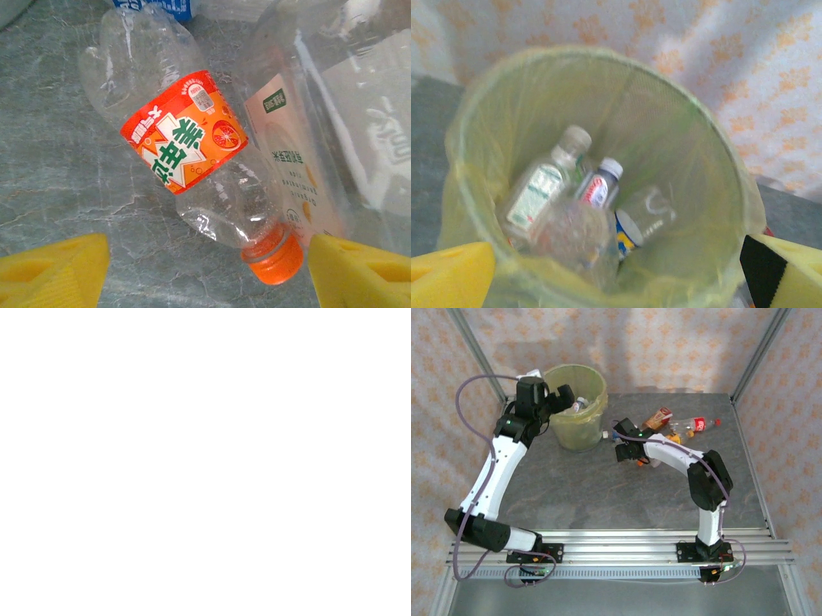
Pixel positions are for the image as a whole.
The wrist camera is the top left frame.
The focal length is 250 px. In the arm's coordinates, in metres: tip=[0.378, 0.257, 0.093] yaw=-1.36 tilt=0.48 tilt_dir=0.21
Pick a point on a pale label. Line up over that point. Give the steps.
Pale label: at (288, 154)
Where the gripper would land: (208, 225)
Gap right in the image ≈ 0.038 m
Gap up in the image ≈ 0.034 m
Image right, in the arm's axes = (cos(yaw), sin(yaw)) = (cos(-1.36), sin(-1.36)) = (0.209, -0.978)
Image up, in the arm's axes = (-sin(yaw), cos(yaw)) = (0.978, 0.209)
Move = gap right × image right + gap up × image up = 0.038 × (0.209, -0.978) + 0.034 × (0.978, 0.209) = (0.041, -0.030) m
Goal = tip + move = (0.378, 0.257) + (0.041, -0.030) = (0.419, 0.227) m
Distance to move = √(0.041² + (-0.030)²) = 0.051 m
Lined up before the move (within 0.02 m)? 0.051 ≥ 0.02, so no
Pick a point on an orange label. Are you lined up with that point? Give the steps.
Orange label: at (183, 131)
Where the gripper would land: (208, 225)
Gap right in the image ≈ -0.011 m
Gap up in the image ≈ 0.043 m
Image right, in the arm's axes = (cos(yaw), sin(yaw)) = (cos(-1.36), sin(-1.36)) = (0.209, -0.978)
Image up, in the arm's axes = (-sin(yaw), cos(yaw)) = (0.978, 0.209)
Move = gap right × image right + gap up × image up = -0.011 × (0.209, -0.978) + 0.043 × (0.978, 0.209) = (0.040, 0.020) m
Goal = tip + move = (0.378, 0.257) + (0.040, 0.020) = (0.418, 0.277) m
Distance to move = √(0.040² + 0.020²) = 0.045 m
Lined up (within 0.02 m)? 0.045 ≥ 0.02, so no
